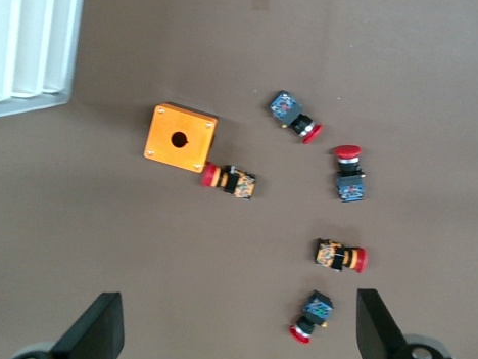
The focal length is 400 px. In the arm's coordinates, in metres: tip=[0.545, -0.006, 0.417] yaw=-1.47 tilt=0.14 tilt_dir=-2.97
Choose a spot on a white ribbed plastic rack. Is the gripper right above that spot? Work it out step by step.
White ribbed plastic rack: at (8, 1)
Going straight down, the gripper lands at: (256, 128)
Offset right in the picture ≈ -0.237 m
Offset up in the picture ≈ 0.159 m
Picture right, in the arm's axes = (cos(yaw), sin(yaw)) = (cos(-1.47), sin(-1.47)) = (0.101, -0.995)
Picture up, in the arm's axes = (-sin(yaw), cos(yaw)) = (0.995, 0.101)
Move = offset right · picture right + offset up · picture up = -0.237 · (0.101, -0.995) + 0.159 · (0.995, 0.101) = (0.134, 0.252) m
Target = tip + move = (0.545, -0.006) + (0.134, 0.252) = (0.679, 0.246) m
Length of the move = √(0.134² + 0.252²) = 0.285 m
Lined up (within 0.02 m)? 0.285 ≥ 0.02, so no
